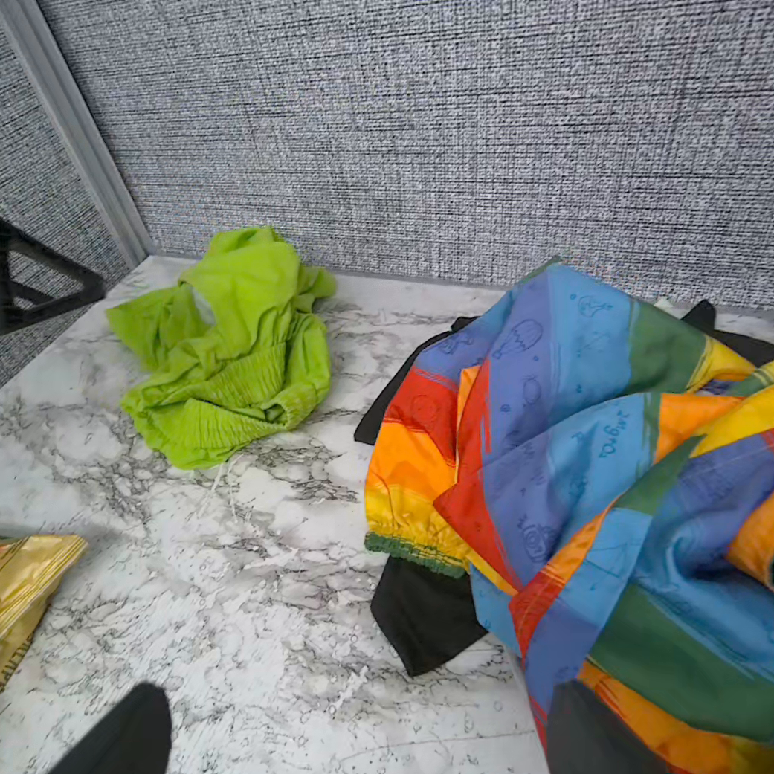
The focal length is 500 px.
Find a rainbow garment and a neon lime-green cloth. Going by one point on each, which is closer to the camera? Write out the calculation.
Rainbow garment: pixel (606, 469), depth ≈ 28.2 cm
Neon lime-green cloth: pixel (239, 379), depth ≈ 49.6 cm
Compare the depths: 28.2 < 49.6
Closer to the camera: rainbow garment
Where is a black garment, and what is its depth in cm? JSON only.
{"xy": [422, 605], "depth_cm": 36.7}
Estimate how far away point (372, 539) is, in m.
0.400
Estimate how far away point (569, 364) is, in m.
0.350
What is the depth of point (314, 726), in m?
0.337
